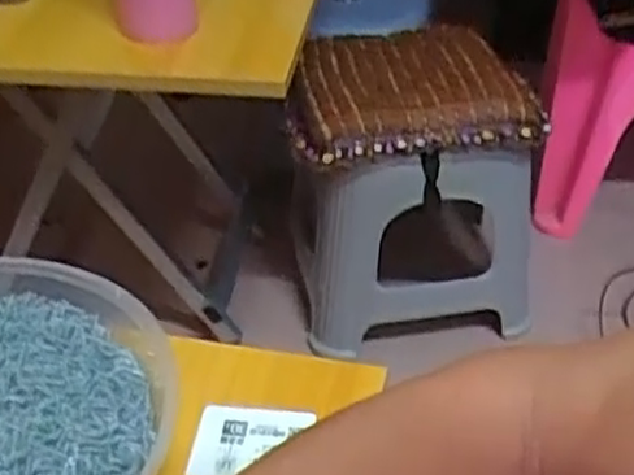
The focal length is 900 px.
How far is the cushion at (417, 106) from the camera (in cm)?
107.0
